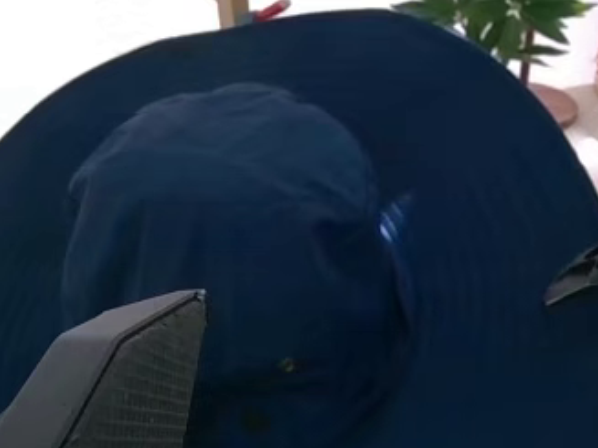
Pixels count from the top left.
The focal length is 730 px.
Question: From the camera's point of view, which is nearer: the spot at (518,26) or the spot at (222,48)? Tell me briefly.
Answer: The spot at (222,48) is nearer.

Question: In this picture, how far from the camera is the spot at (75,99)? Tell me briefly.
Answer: It's roughly 25.0 cm from the lens.

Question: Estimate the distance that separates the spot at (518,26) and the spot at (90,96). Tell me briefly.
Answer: Roughly 54.1 cm in a straight line.

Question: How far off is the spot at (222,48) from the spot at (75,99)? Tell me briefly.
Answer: It's about 5.1 cm.

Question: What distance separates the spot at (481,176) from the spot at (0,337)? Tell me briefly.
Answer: 15.8 cm

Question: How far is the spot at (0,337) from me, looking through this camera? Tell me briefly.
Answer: Roughly 22.2 cm from the viewpoint.

